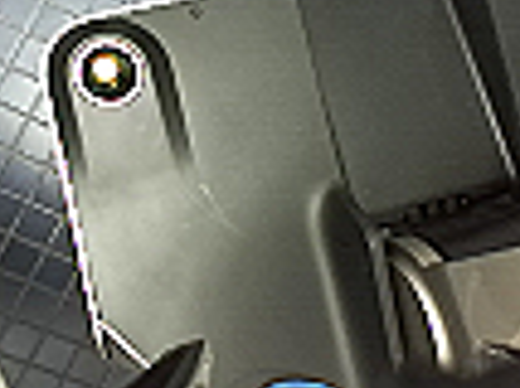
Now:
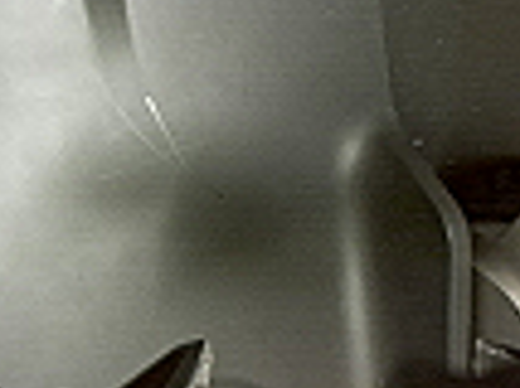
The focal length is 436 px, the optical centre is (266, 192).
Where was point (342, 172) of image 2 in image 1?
[311, 214]
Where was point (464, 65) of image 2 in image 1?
[393, 142]
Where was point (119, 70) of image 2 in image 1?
[187, 172]
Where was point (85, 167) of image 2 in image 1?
[172, 223]
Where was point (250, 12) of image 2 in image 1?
[253, 133]
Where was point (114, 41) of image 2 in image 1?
[184, 157]
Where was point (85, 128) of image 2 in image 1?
[172, 203]
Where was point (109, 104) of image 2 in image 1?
[183, 189]
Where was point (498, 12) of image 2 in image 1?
[413, 107]
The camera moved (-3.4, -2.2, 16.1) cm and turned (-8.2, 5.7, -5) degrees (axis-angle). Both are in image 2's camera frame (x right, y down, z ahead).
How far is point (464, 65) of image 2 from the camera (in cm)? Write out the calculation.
Same point in image 1: (393, 142)
Lens distortion: small
Corrected for the turn = (393, 142) rotated by (8.2, -5.7, 5) degrees = (356, 89)
Parallax in x = 356 - 464 = -108 px
Pixels from centre = 356 - 266 = 90 px
Depth = (focal length * move right - pixels from centre * move ahead) / parallax = (436 * (-3.4) - 90 * 16.1) / (-108) = (-1482.4 - 1449) / (-108) = -2931.4 / (-108) = 27.1 cm
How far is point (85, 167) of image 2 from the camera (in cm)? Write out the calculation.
Same point in image 1: (172, 223)
Lens distortion: small
Corrected for the turn = (172, 223) rotated by (8.2, -5.7, 5) degrees = (126, 150)
Parallax in x = 126 - 85 = 41 px
Pixels from centre = 126 - 266 = -140 px
Depth = (focal length * move right - pixels from centre * move ahead) / parallax = (436 * (-3.4) - (-140) * 16.1) / 41 = (-1482.4 - (-2254)) / 41 = 771.6 / 41 = 18.8 cm
